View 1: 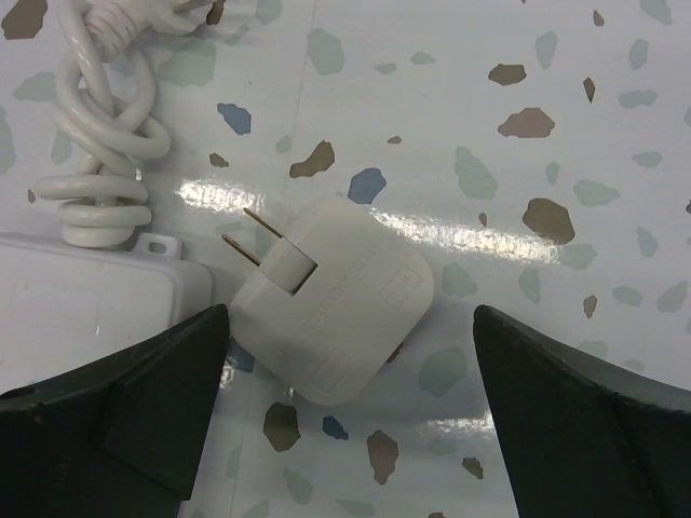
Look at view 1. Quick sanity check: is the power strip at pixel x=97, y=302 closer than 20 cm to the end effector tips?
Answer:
Yep
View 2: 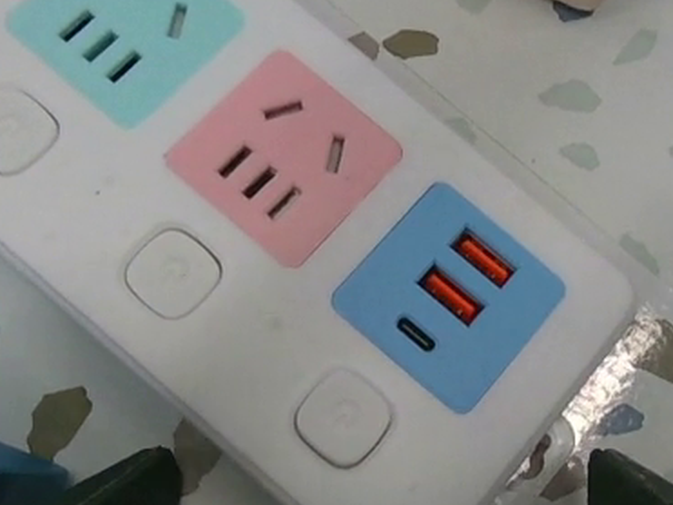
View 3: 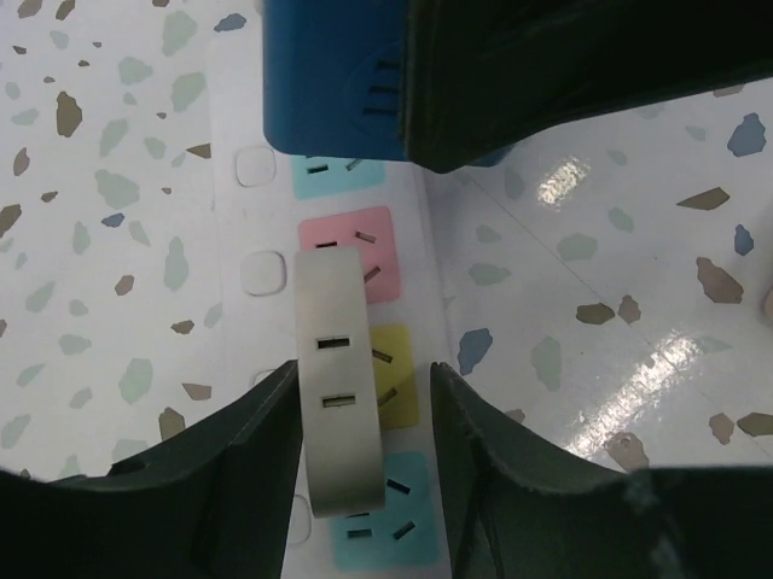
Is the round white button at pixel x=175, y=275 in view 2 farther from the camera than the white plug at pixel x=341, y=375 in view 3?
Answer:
Yep
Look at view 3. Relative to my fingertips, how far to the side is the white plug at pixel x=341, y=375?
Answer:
Left 0.4 cm
